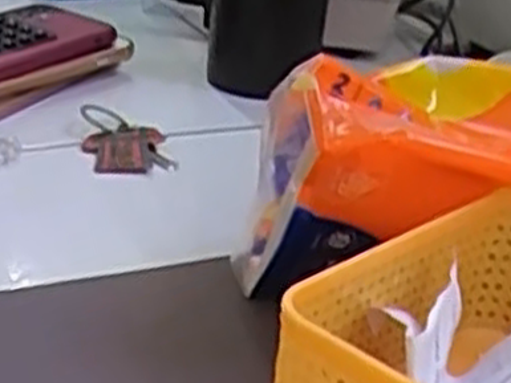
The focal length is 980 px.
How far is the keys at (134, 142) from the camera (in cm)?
54.0
